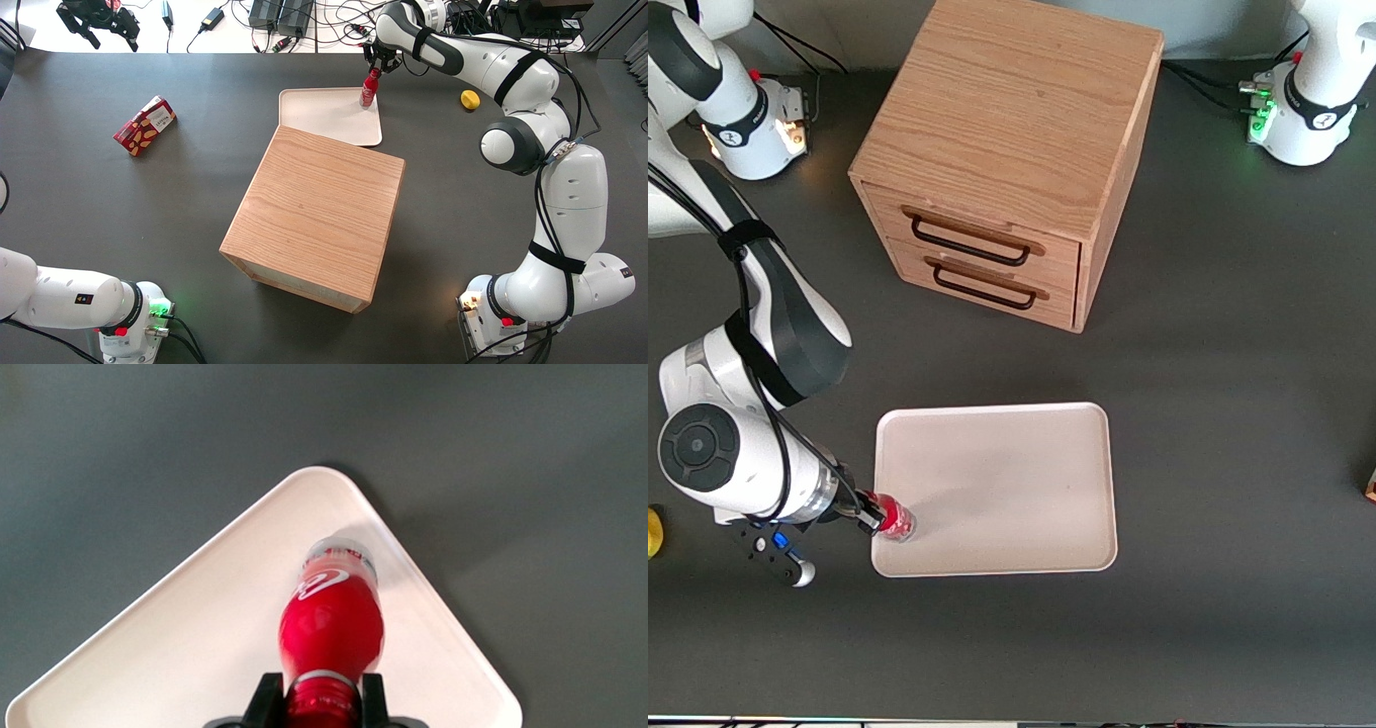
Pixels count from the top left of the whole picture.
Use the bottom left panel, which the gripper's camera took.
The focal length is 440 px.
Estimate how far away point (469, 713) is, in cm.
33.1
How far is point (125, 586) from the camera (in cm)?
33.6
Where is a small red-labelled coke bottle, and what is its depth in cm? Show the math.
Location: (329, 622)
Edge pixels: (278, 648), (370, 669)
Size in the image = √((370 − 278)² + (669 − 648)²) = 94 px
Physical size ≈ 3.9 cm
Distance = focal length × physical size ÷ size in the image = 440 × 3.9 ÷ 94 = 18.3 cm
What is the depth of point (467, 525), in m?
0.30
